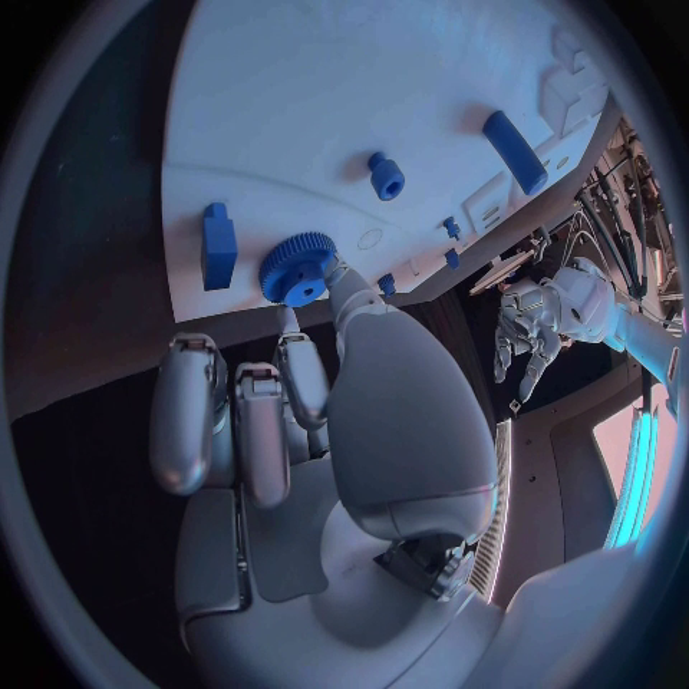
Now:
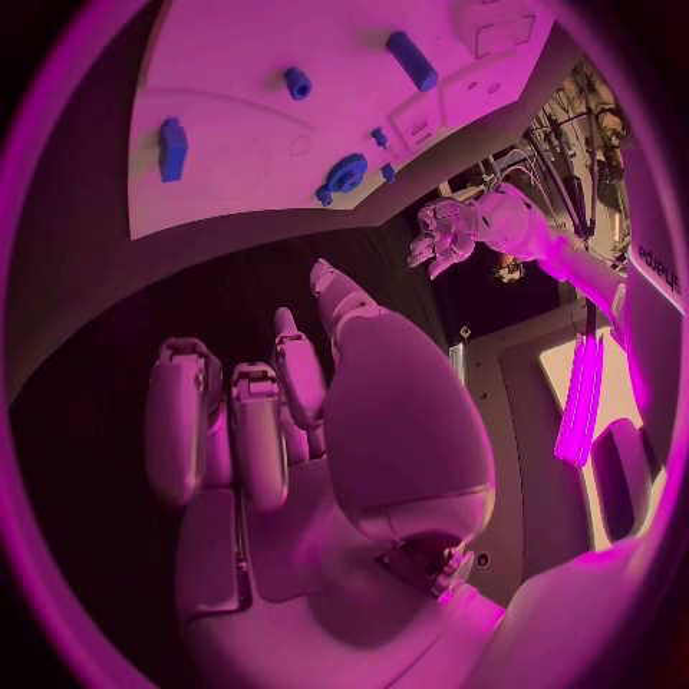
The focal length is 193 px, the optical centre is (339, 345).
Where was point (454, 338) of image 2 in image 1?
[502, 412]
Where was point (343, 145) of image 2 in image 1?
[414, 236]
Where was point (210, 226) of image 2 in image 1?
[265, 311]
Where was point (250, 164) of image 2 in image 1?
hidden
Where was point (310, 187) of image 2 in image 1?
[374, 277]
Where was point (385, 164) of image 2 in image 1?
[450, 249]
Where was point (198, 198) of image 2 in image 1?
[253, 290]
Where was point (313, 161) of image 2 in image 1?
[381, 253]
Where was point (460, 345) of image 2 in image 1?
[508, 420]
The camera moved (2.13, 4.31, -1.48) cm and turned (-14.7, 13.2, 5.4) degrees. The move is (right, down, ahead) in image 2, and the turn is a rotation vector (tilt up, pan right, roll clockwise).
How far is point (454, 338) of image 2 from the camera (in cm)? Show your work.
Match in image 1: (502, 412)
Lens distortion: too large to triangulate
Depth ≈ 262.1 cm
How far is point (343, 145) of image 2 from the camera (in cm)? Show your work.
Match in image 1: (414, 236)
Lens distortion: too large to triangulate
Depth ≈ 17.5 cm
